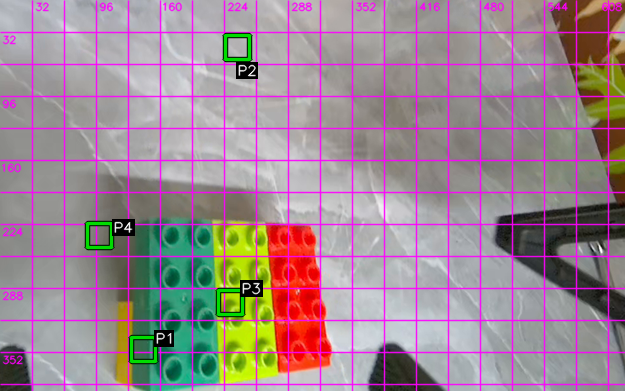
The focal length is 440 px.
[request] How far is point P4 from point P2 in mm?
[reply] Approximately 152 mm.
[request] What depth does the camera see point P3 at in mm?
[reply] Approximately 203 mm.
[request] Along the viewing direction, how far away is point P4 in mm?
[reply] Approximately 201 mm.
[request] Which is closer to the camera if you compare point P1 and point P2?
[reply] Point P1.
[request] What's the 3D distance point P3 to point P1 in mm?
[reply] Approximately 42 mm.
